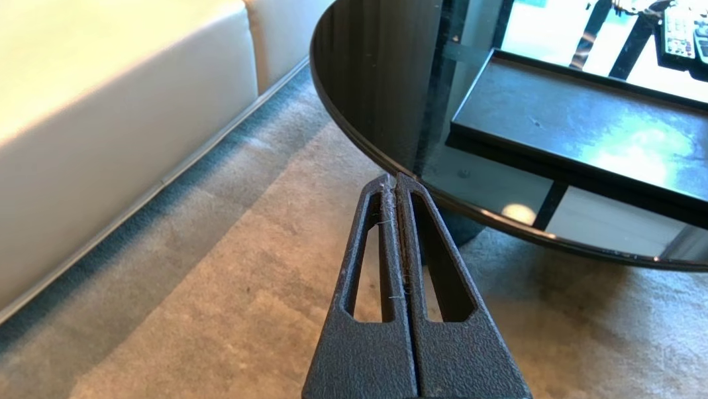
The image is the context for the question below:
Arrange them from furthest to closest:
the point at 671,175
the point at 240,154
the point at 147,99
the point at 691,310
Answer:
the point at 240,154 → the point at 691,310 → the point at 147,99 → the point at 671,175

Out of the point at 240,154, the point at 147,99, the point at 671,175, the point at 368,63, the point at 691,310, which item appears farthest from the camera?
the point at 240,154

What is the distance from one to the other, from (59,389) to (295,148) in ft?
2.56

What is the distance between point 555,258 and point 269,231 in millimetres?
674

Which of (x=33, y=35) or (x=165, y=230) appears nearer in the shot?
(x=33, y=35)

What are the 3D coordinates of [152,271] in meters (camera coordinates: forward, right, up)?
(0.944, -0.443, -0.159)

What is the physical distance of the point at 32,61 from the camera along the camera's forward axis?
2.445 feet

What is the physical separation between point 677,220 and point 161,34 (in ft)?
2.92

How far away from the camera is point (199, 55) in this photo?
91.3 centimetres

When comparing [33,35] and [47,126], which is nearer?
[47,126]

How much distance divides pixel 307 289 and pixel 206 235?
0.29 metres

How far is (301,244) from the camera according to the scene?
102.0 centimetres

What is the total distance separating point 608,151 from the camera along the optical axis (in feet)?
1.89

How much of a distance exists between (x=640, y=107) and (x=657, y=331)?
507mm

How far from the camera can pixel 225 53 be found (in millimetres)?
987

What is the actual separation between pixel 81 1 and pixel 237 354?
2.612 feet

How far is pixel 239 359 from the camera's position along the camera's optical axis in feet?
2.63

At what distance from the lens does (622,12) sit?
2.977 feet

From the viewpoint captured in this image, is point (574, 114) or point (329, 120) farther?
point (329, 120)

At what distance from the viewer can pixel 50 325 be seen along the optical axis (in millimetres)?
850

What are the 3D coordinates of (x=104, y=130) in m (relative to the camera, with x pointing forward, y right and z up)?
(0.764, -0.441, 0.122)

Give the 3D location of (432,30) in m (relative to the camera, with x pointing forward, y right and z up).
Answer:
(0.829, 0.149, 0.320)

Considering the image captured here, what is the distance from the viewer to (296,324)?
34.13 inches
